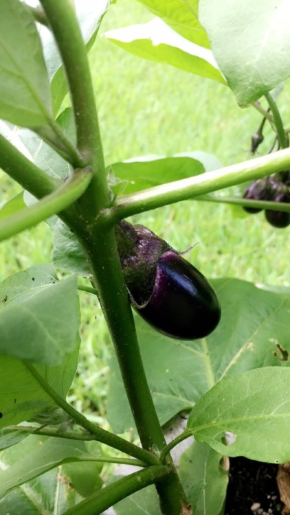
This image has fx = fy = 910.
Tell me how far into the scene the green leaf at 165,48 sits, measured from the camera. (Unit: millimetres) I'd say 702 millimetres.
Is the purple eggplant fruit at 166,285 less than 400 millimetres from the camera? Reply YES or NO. NO
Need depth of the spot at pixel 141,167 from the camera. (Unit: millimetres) Maybe 744 millimetres.
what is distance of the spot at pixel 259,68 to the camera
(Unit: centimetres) The spot at pixel 259,68 sits about 48.6 centimetres away.
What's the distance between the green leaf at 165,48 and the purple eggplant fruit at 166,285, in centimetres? About 22.1 centimetres.
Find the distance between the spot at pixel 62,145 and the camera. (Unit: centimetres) 48.2 centimetres.
